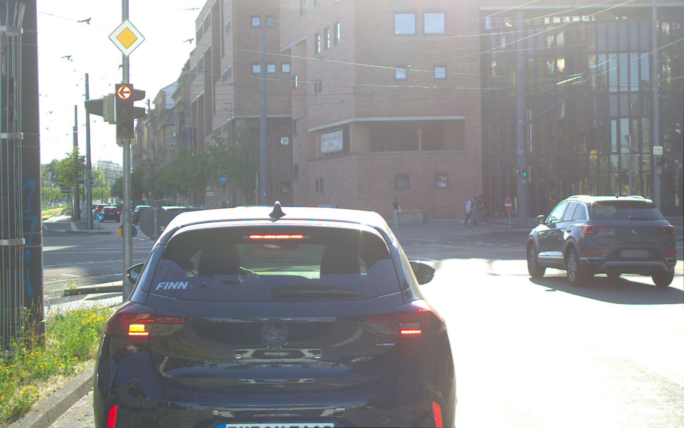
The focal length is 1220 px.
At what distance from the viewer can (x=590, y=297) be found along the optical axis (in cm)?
1892

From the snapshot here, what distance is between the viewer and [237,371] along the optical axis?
17.7 feet

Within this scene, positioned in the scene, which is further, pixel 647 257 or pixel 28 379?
pixel 647 257

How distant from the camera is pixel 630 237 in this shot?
65.3ft

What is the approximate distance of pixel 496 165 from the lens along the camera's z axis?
75.7 m

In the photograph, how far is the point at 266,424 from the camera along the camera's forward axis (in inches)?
205

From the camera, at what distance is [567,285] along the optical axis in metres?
21.4

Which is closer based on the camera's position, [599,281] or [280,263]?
[280,263]

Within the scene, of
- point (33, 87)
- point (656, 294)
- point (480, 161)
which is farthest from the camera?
point (480, 161)

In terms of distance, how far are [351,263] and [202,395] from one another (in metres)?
0.93

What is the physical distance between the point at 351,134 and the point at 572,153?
566 inches

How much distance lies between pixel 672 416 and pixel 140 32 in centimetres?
1170

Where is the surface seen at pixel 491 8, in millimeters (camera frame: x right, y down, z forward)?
(9236, -12188, 74341)

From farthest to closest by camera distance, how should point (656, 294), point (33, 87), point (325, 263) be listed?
point (656, 294) > point (33, 87) > point (325, 263)

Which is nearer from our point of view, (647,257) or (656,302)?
(656,302)

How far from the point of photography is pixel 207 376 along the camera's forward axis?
209 inches

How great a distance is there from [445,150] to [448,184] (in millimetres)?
2223

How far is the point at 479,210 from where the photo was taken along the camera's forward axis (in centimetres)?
6760

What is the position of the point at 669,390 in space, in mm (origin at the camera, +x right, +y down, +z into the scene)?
(2647, 1441, 9805)

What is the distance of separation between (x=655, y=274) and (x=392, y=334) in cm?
1543

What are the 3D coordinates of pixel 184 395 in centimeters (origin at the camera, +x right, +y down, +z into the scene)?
(-69, 81, 539)

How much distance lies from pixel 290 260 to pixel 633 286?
642 inches

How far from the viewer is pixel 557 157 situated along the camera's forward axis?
7296 centimetres
